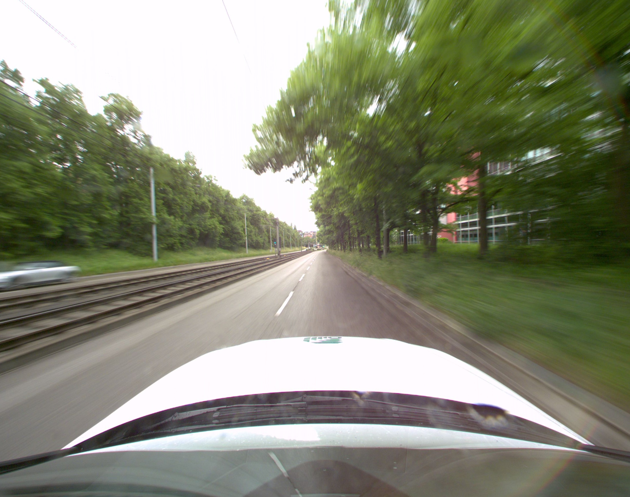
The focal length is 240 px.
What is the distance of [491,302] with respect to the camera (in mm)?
3418

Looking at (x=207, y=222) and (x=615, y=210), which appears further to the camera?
(x=207, y=222)

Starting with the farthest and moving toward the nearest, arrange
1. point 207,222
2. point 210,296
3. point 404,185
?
1. point 207,222
2. point 210,296
3. point 404,185

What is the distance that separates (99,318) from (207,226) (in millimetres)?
39186

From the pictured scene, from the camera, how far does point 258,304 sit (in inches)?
263

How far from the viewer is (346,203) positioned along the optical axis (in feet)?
52.2

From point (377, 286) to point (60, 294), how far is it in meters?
12.5

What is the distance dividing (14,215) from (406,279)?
2444 cm

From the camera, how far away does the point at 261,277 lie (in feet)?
43.9

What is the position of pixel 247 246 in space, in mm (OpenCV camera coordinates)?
(-18989, -58, 61937)

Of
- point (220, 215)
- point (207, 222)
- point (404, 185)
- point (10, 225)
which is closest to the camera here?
point (404, 185)

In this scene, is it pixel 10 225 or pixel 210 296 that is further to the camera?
pixel 10 225

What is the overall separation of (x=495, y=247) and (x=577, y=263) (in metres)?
2.70

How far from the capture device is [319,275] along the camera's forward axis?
1395cm

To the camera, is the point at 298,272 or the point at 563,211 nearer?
the point at 563,211

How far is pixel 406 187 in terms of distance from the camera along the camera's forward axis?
7.34m

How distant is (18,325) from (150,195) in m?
26.5

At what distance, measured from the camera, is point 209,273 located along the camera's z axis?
1610 centimetres

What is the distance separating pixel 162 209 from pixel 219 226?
17.5 metres

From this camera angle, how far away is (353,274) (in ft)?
46.1

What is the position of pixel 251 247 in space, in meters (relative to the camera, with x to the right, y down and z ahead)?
(-21.68, 0.06, 75.07)

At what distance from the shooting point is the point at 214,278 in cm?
1317

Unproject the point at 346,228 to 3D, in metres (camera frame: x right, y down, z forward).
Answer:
(4.04, -2.70, 34.98)
